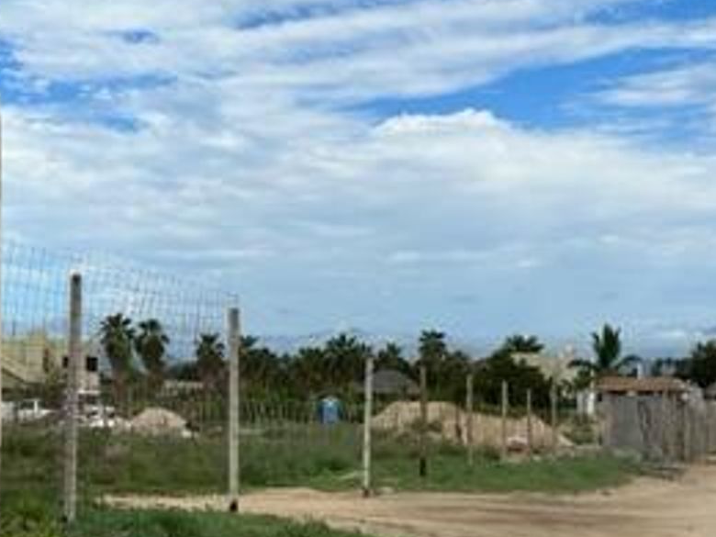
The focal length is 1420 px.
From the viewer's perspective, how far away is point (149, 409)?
14.2 meters

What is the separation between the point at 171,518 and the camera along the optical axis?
11008mm

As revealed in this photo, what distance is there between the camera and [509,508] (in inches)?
763

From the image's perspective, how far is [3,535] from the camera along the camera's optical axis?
318 inches

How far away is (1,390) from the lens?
886cm

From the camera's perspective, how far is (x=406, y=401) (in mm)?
41763

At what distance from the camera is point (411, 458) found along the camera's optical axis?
29547 mm

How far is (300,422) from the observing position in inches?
893

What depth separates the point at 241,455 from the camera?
20.5m

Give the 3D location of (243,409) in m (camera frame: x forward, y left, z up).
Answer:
(18.01, 1.46, -1.81)
